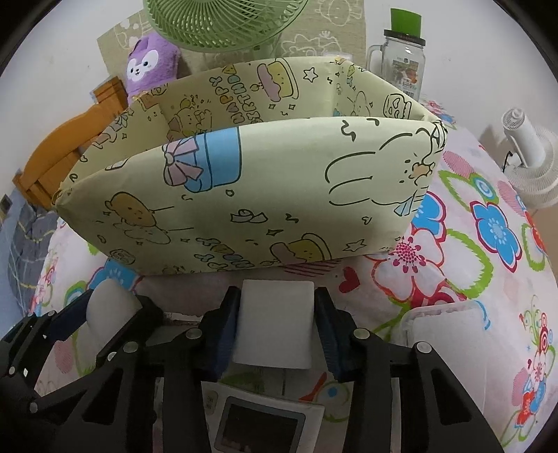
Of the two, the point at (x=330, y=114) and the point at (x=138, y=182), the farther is the point at (x=330, y=114).
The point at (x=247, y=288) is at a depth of 11.0 cm.
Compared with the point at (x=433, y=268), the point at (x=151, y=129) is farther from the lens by 3.3 cm.
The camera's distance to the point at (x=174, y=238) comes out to 10.0 cm.
